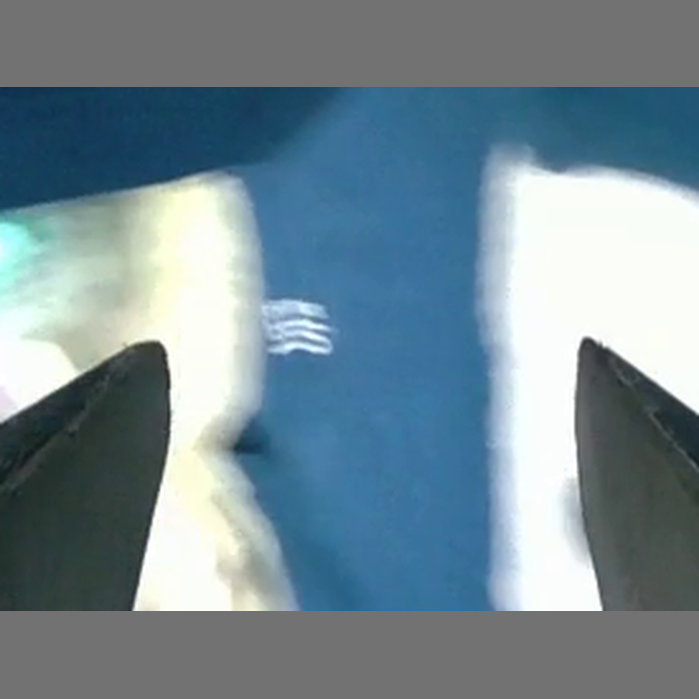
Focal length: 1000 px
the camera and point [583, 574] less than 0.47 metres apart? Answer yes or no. Yes.
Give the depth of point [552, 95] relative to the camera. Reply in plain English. From the viewpoint of this photo, point [552, 95] is 0.243 metres away.
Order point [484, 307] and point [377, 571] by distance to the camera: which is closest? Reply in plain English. For point [484, 307] versus point [377, 571], closer to the camera is point [484, 307].
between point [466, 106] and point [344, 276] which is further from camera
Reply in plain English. Ranking point [466, 106] and point [344, 276] by depth, the farther comes out as point [344, 276].
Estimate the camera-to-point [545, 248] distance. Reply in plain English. In this image, the depth of point [545, 248] is roughly 0.264 metres.
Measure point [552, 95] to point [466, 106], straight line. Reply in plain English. A string stretched from point [552, 95] to point [466, 106] would measure 0.035 metres.
